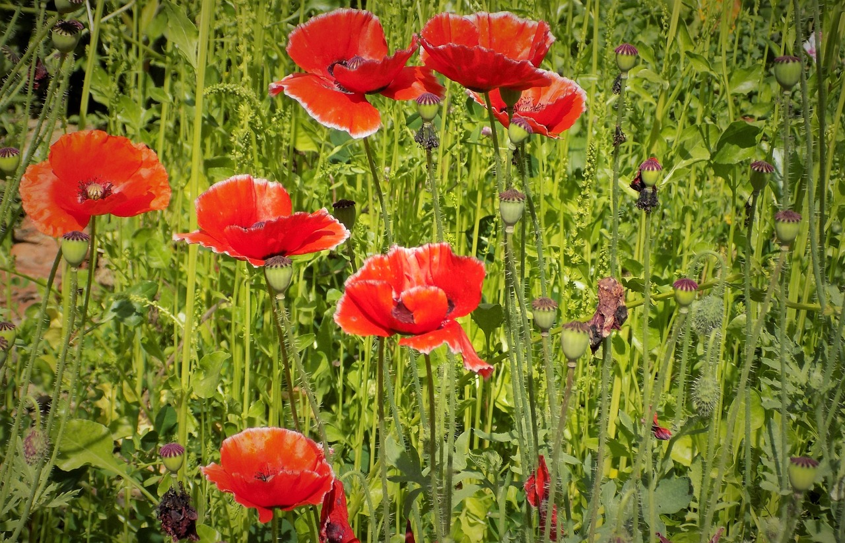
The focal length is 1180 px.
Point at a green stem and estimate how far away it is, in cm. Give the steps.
Position in the image: (379, 192)
Edges: (365, 138), (391, 245)
Size in pixels = √((391 - 365)² + (245 - 138)²) = 110 px
Actual size ≈ 5.6 cm
Depth = focal length · actual size / size in pixels = 1180 · 5.6 / 110 = 60.1 cm
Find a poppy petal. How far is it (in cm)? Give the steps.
Position in the image: (331, 104)
Edges: (276, 81), (377, 127)
Size in pixels = √((377 - 276)² + (127 - 81)²) = 111 px
Actual size ≈ 5.6 cm
Depth = focal length · actual size / size in pixels = 1180 · 5.6 / 111 = 59.5 cm
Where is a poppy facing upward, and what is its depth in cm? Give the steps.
Position in the image: (259, 222)
Edges: (197, 214), (347, 235)
Size in pixels = √((347 - 197)² + (235 - 214)²) = 151 px
Actual size ≈ 7.6 cm
Depth = focal length · actual size / size in pixels = 1180 · 7.6 / 151 = 59.4 cm
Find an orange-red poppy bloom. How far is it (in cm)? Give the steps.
Position in the image: (349, 71)
Edges: (288, 54), (443, 90)
Size in pixels = √((443 - 288)² + (90 - 54)²) = 159 px
Actual size ≈ 8.3 cm
Depth = focal length · actual size / size in pixels = 1180 · 8.3 / 159 = 61.6 cm
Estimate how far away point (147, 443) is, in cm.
79.9
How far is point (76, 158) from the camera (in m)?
0.636
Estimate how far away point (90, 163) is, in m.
0.641
